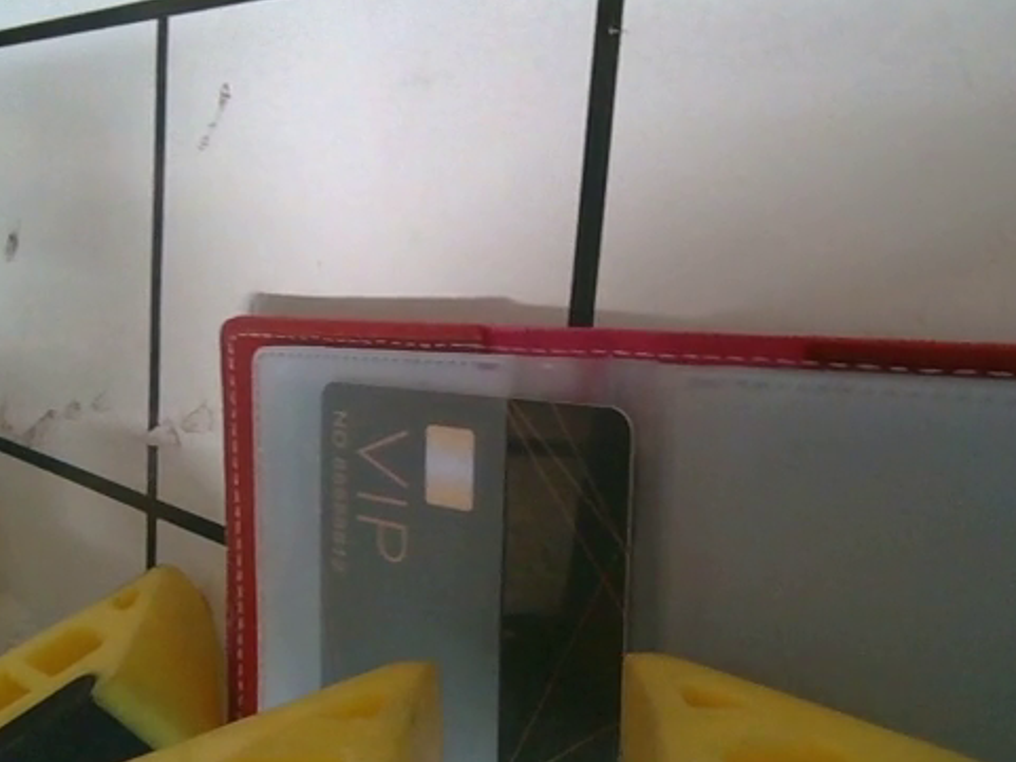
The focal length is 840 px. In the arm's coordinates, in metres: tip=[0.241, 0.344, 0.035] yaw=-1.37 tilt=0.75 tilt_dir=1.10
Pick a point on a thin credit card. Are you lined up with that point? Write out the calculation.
Thin credit card: at (476, 511)
Spot straight below the gripper: (604, 661)
Offset right in the image ≈ -0.020 m
Offset up in the image ≈ 0.017 m
Image right, in the arm's axes = (cos(yaw), sin(yaw)) = (cos(-1.37), sin(-1.37)) = (0.199, -0.980)
Image up, in the arm's axes = (-sin(yaw), cos(yaw)) = (0.980, 0.199)
Move = offset right · image right + offset up · image up = -0.020 · (0.199, -0.980) + 0.017 · (0.980, 0.199) = (0.013, 0.023) m
Goal = tip + move = (0.241, 0.344) + (0.013, 0.023) = (0.254, 0.367) m
Length of the move = √(0.013² + 0.023²) = 0.026 m
Lined up (within 0.02 m)? 0.026 ≥ 0.02, so no
